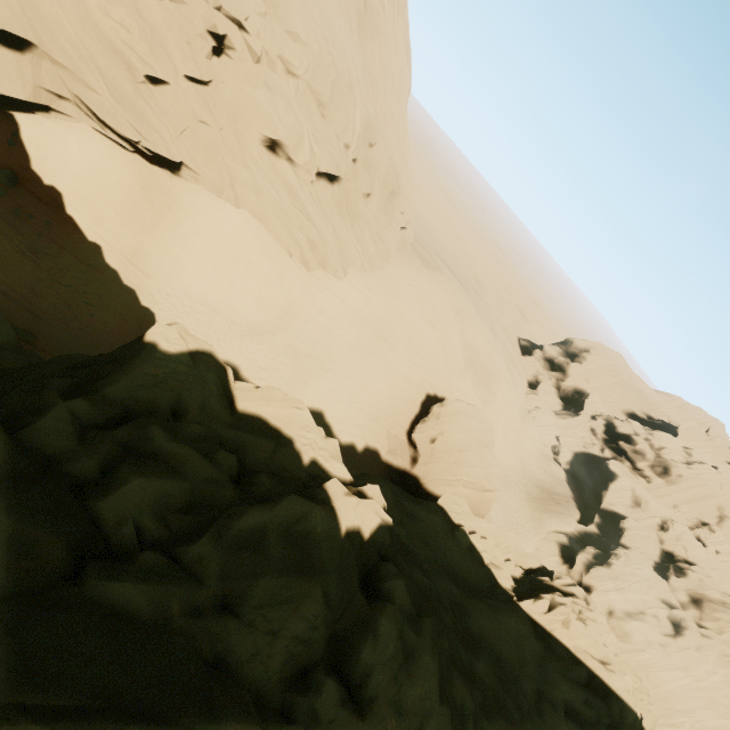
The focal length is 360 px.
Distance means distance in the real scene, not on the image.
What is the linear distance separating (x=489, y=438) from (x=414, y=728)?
28054 millimetres

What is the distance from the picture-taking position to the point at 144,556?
489 centimetres

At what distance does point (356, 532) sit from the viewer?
7215 millimetres

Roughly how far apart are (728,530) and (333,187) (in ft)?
207

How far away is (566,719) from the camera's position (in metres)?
12.6

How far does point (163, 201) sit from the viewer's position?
20.5 metres

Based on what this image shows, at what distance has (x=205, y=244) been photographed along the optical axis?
2250cm

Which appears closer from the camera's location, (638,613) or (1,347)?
(1,347)

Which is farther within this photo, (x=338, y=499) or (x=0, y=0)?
(x=0, y=0)

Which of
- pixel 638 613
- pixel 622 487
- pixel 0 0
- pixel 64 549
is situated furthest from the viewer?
pixel 622 487

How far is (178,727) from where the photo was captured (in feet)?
10.7

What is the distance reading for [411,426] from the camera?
1243 inches

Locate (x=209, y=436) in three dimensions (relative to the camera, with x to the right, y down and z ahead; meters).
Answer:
(-3.33, 1.53, 7.81)

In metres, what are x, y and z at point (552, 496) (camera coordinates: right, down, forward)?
(23.37, 16.41, 45.47)

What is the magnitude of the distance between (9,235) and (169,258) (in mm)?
7104

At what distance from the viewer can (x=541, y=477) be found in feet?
159

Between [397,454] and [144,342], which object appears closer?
[144,342]

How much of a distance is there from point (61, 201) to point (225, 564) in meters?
20.0

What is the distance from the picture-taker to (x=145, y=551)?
4953mm

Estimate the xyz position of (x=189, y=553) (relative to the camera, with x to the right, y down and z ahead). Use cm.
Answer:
(-254, 274, 530)

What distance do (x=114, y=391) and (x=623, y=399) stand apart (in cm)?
8300

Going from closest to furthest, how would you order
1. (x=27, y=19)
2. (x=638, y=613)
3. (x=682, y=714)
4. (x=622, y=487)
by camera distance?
(x=27, y=19), (x=682, y=714), (x=638, y=613), (x=622, y=487)

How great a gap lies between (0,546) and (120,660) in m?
1.72
